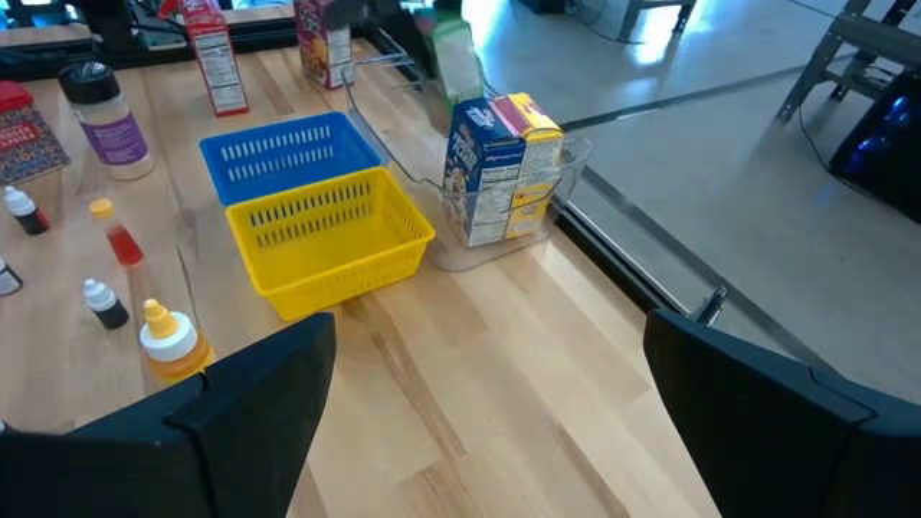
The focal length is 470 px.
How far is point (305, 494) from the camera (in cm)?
30.6
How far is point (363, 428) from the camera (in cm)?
34.0
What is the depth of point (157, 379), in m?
0.351
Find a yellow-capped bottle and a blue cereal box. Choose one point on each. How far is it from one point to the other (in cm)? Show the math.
Yellow-capped bottle: pixel (177, 347), depth ≈ 27.1 cm
Blue cereal box: pixel (487, 144), depth ≈ 38.6 cm
Difference in the image plane ≈ 23.8 cm
Depth difference = 38.6 - 27.1 = 11.5 cm
Total distance = sqrt(difference in the image plane^2 + depth difference^2) = sqrt(23.8^2 + 11.5^2) = 26.4 cm
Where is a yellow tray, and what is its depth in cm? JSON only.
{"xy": [334, 235], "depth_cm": 46.7}
